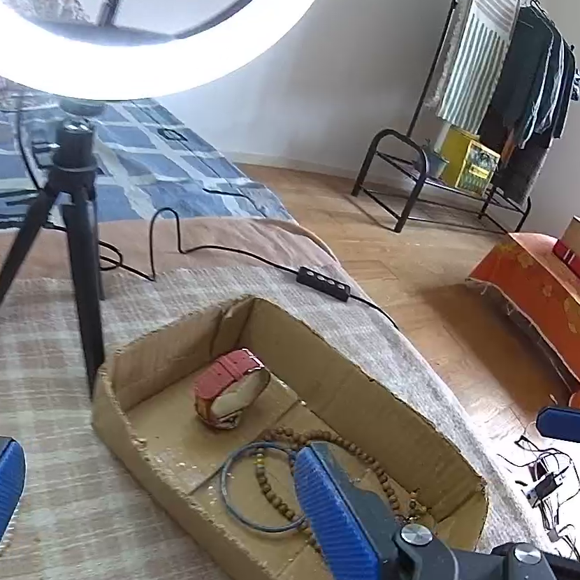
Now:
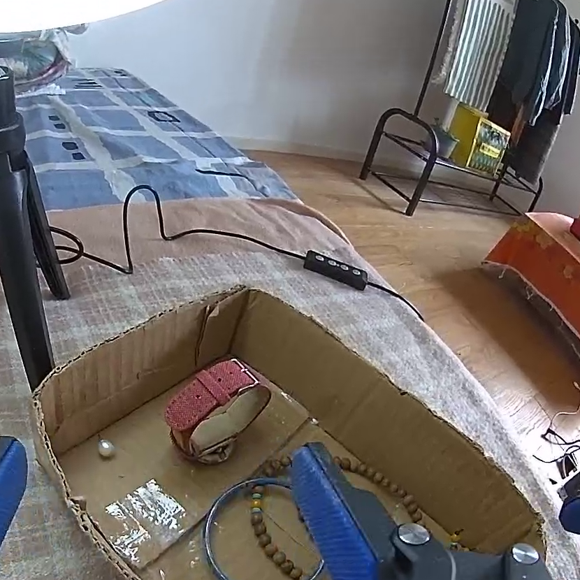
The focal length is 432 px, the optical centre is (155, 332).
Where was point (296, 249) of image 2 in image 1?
[290, 264]
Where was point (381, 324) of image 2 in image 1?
[360, 330]
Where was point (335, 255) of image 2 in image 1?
[323, 271]
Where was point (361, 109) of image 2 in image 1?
[356, 129]
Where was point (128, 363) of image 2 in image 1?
[164, 350]
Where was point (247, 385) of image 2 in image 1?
[254, 368]
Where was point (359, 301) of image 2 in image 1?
[342, 311]
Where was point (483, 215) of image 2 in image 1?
[470, 233]
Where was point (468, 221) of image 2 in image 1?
[455, 238]
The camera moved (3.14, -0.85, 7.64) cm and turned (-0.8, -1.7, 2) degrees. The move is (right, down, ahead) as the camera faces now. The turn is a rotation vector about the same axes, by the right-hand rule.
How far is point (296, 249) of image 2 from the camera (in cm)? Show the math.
In image 1: (290, 264)
Lens distortion: too large to triangulate
Depth ≈ 45.2 cm
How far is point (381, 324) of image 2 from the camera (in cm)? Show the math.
In image 1: (360, 330)
Lens distortion: too large to triangulate
Depth ≈ 36.9 cm
